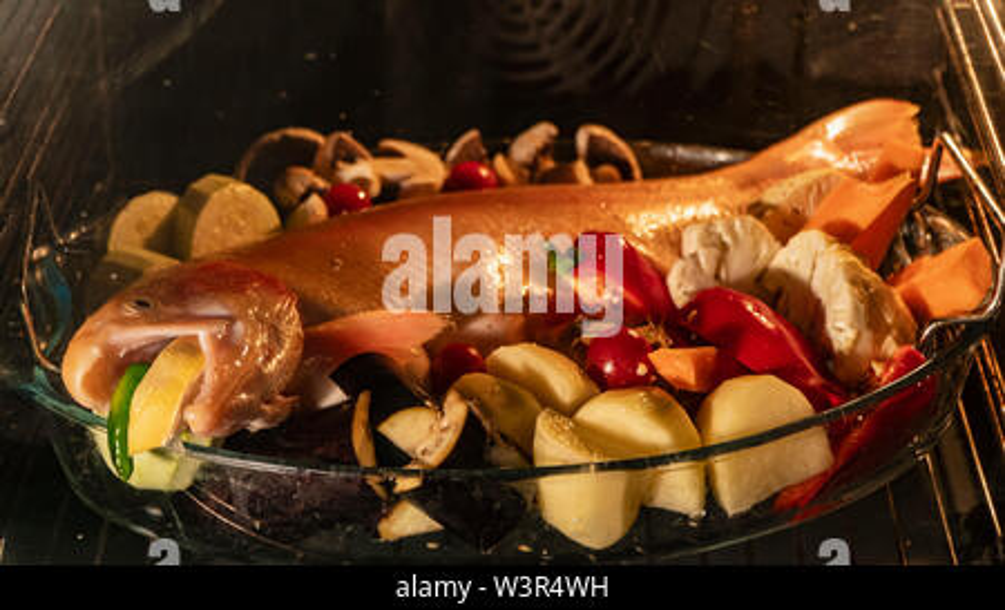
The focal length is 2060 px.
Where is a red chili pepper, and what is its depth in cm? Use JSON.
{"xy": [760, 342], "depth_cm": 78.8}
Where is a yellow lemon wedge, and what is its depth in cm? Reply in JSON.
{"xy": [164, 394], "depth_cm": 73.1}
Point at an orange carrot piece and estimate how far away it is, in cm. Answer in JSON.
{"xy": [865, 213], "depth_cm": 86.2}
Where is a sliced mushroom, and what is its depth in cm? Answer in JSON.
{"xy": [278, 155], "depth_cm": 95.8}
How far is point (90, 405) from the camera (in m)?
0.749
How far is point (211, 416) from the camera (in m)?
0.736
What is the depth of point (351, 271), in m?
0.834
